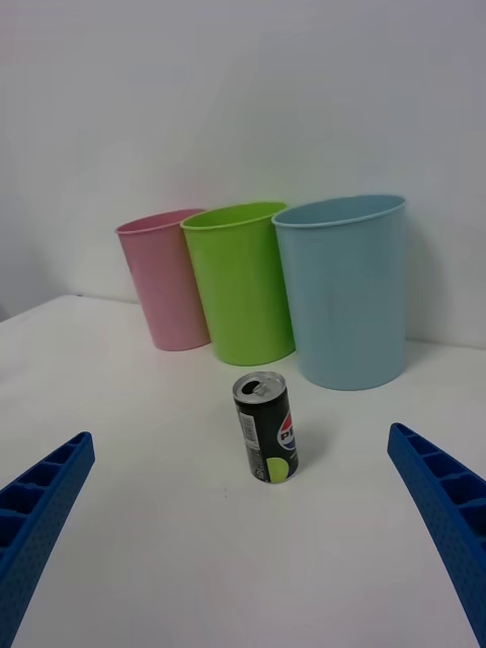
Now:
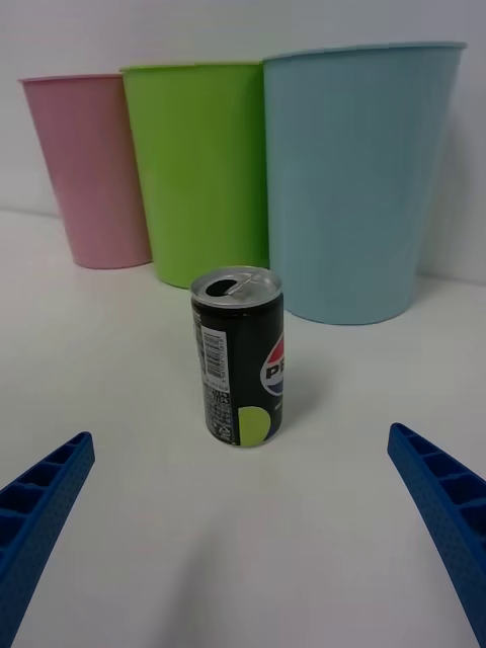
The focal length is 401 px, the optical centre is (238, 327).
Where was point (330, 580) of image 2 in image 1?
[318, 558]
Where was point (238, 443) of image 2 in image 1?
[269, 481]
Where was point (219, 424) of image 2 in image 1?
[256, 469]
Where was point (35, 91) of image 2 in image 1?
[126, 239]
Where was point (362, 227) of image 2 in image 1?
[351, 325]
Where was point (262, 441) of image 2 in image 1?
[285, 479]
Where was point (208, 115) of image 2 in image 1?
[240, 254]
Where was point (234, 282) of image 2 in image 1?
[258, 383]
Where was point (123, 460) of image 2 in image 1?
[200, 492]
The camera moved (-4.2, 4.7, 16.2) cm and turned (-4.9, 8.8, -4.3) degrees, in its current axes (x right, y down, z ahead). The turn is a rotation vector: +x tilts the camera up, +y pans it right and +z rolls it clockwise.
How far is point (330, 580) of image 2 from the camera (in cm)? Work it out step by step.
Match in image 1: (318, 558)
Lens distortion: too large to triangulate
Estimated depth ≈ 18.1 cm
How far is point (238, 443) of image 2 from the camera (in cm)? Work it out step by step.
Match in image 1: (269, 481)
Lens distortion: small
With the camera's turn undone = (269, 481) rotated by (4.9, -8.8, 4.3) degrees = (197, 443)
Parallax in x = 197 − 238 = -41 px
Pixels from centre = 197 − 238 = -41 px
Depth = (focal length × move right − pixels from centre × move ahead) / parallax = (401 × (-4.2) − (-41) × 16.2) / (-41) = (-1684.2 − (-664.2)) / (-41) = -1020 / (-41) = 24.9 cm
